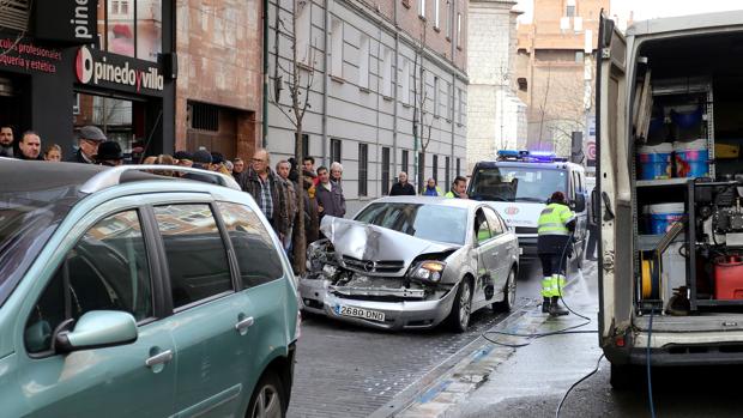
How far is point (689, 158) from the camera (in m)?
7.867
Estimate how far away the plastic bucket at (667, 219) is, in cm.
766.0
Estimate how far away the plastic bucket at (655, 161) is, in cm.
787.5
